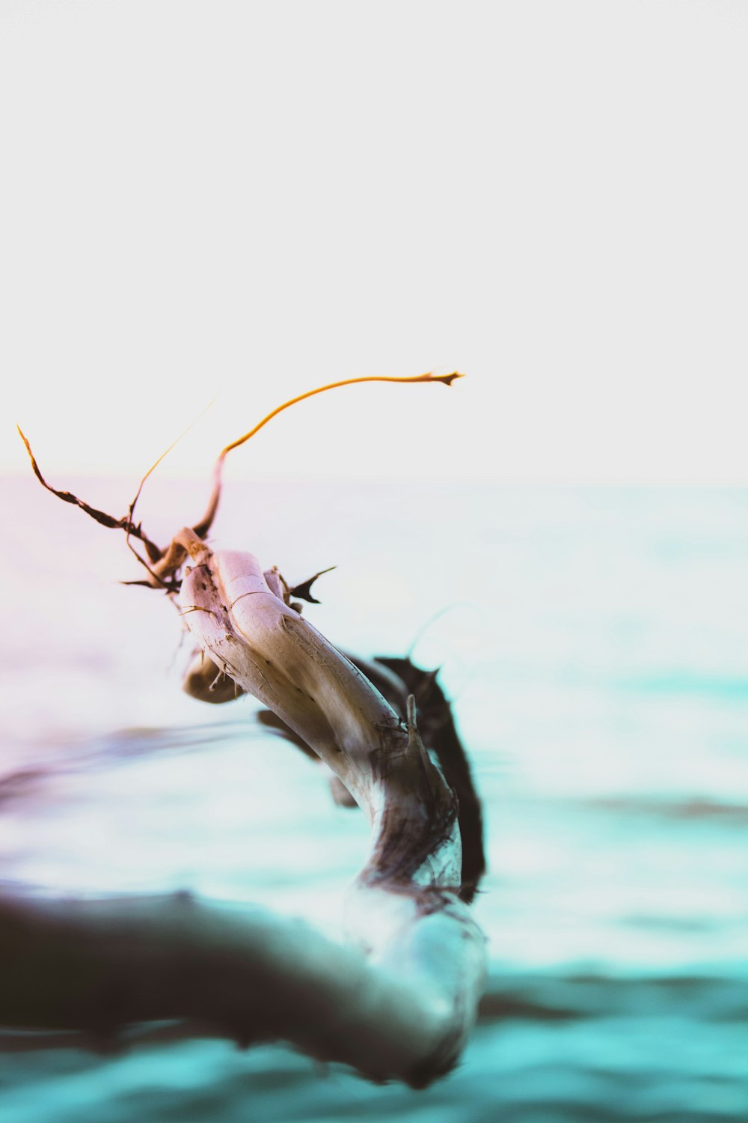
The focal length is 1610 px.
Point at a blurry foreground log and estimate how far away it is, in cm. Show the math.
Location: (264, 951)
Edge pixels: (264, 1035), (342, 384)
Apparent size = sqrt((342 - 264)**2 + (1035 - 384)**2) = 656 px
Physical size ~ 27.0 cm
Distance = focal length * physical size / apparent size = 1610 * 27.0 / 656 = 66.3 cm
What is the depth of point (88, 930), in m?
0.600
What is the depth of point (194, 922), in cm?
61.7
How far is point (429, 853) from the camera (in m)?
0.786
